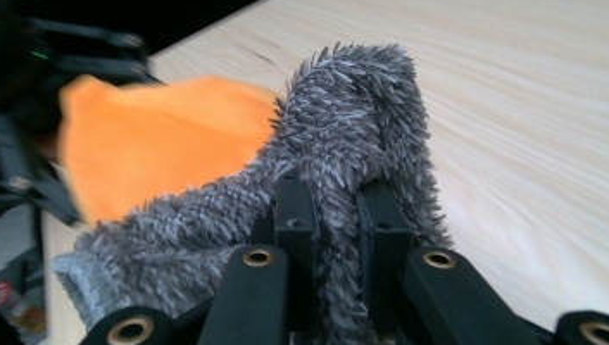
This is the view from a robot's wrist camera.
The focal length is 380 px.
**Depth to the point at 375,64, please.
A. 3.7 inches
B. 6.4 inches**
A. 3.7 inches

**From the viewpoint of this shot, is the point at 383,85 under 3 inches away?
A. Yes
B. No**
B. No

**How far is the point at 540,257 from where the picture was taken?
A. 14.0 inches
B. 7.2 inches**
B. 7.2 inches

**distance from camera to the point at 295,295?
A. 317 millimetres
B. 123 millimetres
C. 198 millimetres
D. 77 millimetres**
D. 77 millimetres

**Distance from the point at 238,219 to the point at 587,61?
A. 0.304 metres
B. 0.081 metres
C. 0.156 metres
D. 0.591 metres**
A. 0.304 metres

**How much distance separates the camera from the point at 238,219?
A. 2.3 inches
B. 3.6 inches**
B. 3.6 inches

